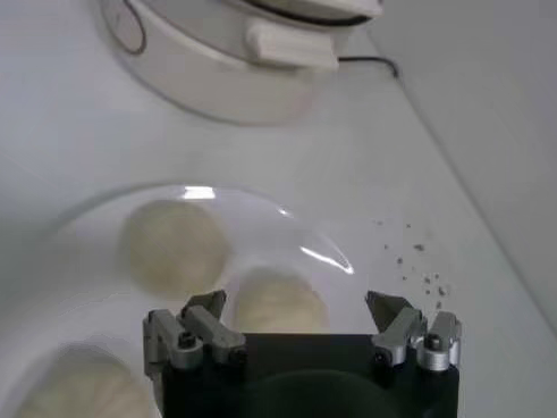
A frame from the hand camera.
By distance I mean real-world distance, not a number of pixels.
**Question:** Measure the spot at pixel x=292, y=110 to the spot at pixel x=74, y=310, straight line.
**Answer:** roughly 301 mm

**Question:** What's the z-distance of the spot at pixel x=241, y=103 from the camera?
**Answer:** roughly 393 mm

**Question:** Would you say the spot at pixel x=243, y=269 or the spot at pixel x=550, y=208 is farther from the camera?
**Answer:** the spot at pixel x=550, y=208

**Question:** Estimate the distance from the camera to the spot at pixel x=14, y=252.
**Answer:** roughly 278 mm

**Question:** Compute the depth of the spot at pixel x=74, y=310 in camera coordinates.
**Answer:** roughly 262 mm

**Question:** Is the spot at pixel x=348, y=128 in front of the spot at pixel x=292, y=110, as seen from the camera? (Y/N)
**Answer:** N

